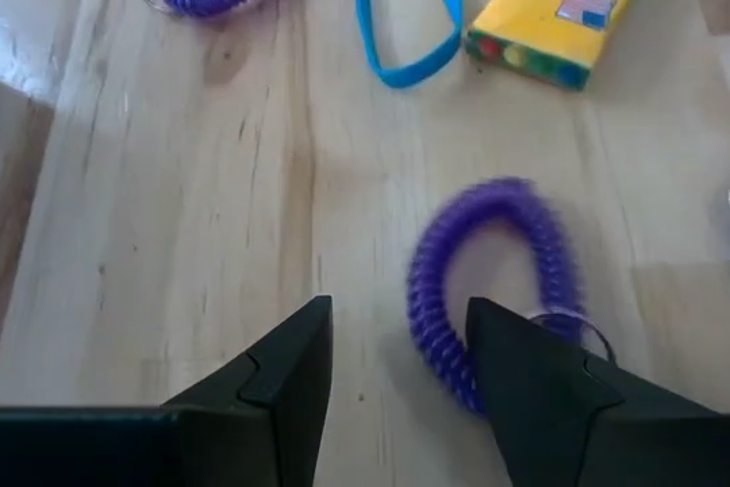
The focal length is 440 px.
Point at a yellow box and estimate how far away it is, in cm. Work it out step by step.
Location: (537, 35)
Edge pixels: (465, 44), (604, 44)
Apparent span = 604 − 465 = 139 px
Physical span ≈ 3.8 cm
Depth = focal length × physical span / apparent span = 440 × 3.8 / 139 = 12.0 cm
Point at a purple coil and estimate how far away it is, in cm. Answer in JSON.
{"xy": [500, 198], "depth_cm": 11.8}
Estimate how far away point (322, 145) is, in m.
0.138
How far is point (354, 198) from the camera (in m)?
0.130
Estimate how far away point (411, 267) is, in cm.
12.0
